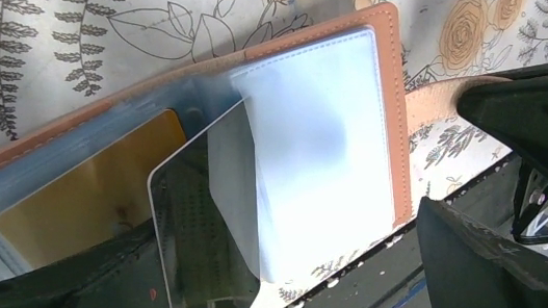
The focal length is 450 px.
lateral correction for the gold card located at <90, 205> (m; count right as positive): -0.059
